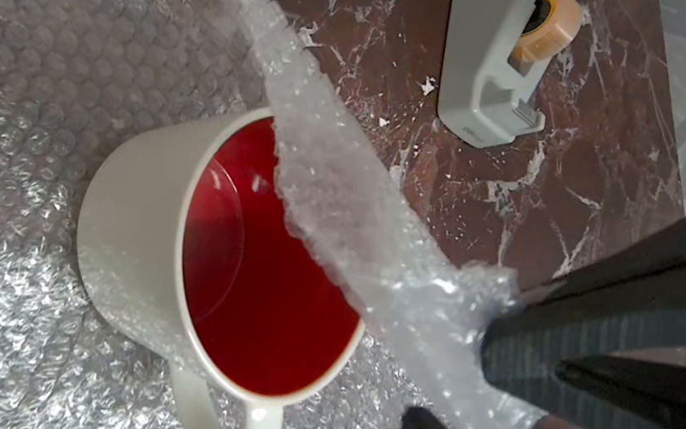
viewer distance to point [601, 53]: 0.566 m
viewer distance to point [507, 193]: 0.447 m
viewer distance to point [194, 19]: 0.248 m
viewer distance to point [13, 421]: 0.195 m
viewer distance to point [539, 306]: 0.156 m
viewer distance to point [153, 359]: 0.238 m
